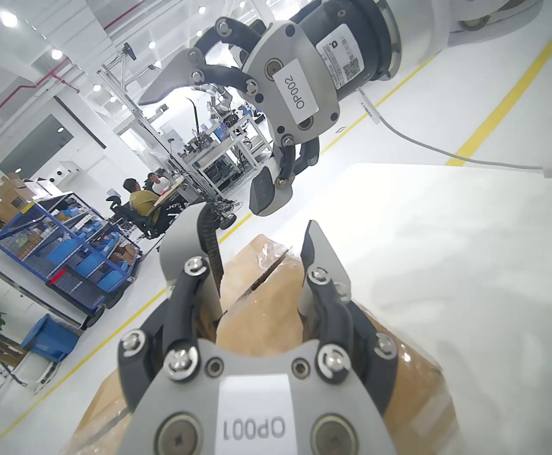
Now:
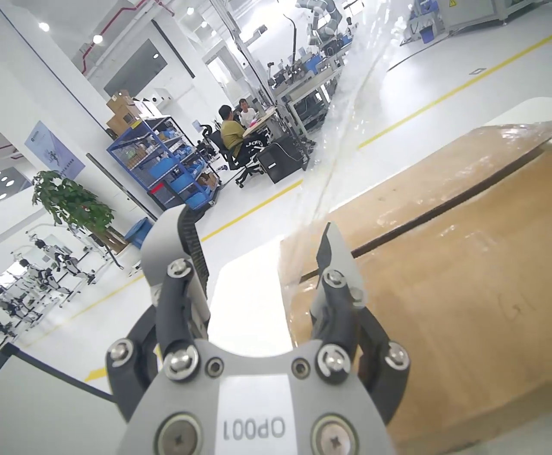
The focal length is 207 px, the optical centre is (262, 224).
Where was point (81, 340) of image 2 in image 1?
out of view
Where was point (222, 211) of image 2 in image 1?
[145, 286]
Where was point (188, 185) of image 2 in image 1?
[99, 265]
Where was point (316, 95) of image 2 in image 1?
[225, 159]
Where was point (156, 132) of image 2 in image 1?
[54, 212]
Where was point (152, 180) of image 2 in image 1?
[51, 268]
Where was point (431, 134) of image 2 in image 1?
[316, 185]
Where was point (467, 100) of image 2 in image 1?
[337, 154]
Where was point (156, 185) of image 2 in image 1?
[57, 273]
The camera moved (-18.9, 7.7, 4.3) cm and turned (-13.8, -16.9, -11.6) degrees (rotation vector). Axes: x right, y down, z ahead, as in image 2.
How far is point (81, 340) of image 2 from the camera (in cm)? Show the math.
Match in image 1: out of view, so can't triangulate
Estimated depth ~ 245.1 cm
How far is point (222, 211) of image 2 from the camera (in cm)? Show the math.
Match in image 1: (145, 286)
Lens distortion: small
Without the rotation = (145, 286) rotated by (13.8, 16.9, 11.6) degrees = (214, 215)
Disparity in x = 214 - 222 = -8 px, too small to triangulate
Estimated depth ~ 320.8 cm
